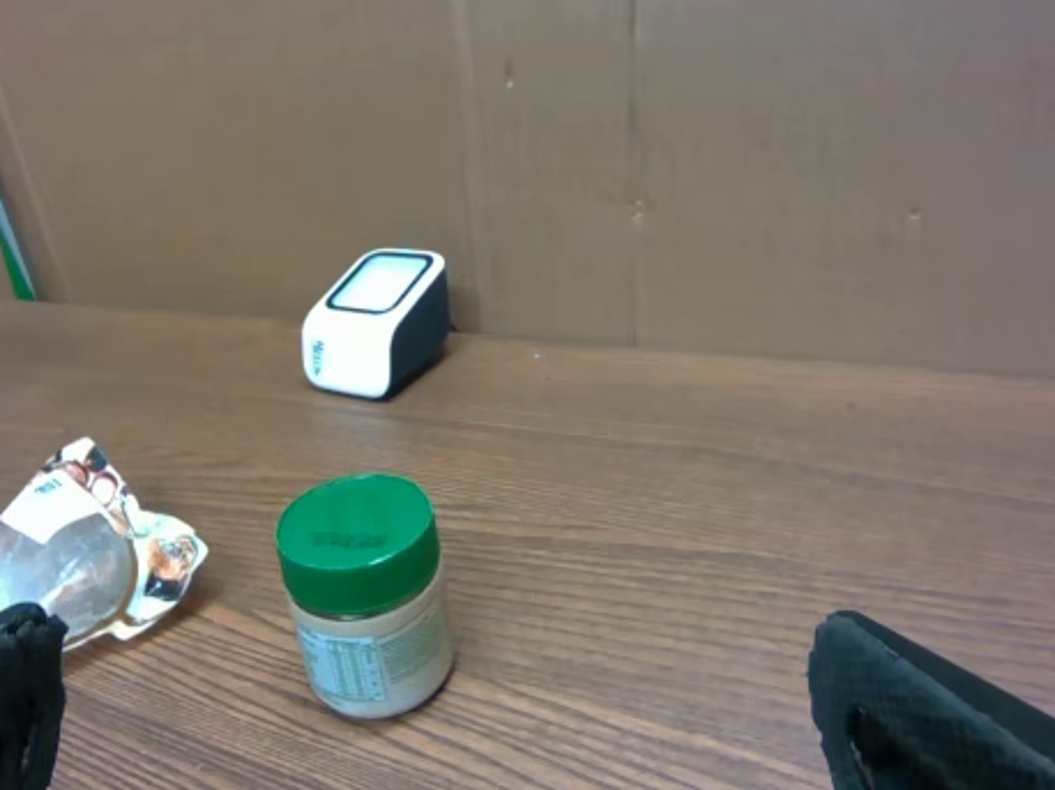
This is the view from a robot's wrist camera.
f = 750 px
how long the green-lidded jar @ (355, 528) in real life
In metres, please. ~0.101 m.
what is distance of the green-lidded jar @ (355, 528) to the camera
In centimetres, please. ~30.5 cm.
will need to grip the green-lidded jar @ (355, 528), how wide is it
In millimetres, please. ~62 mm.
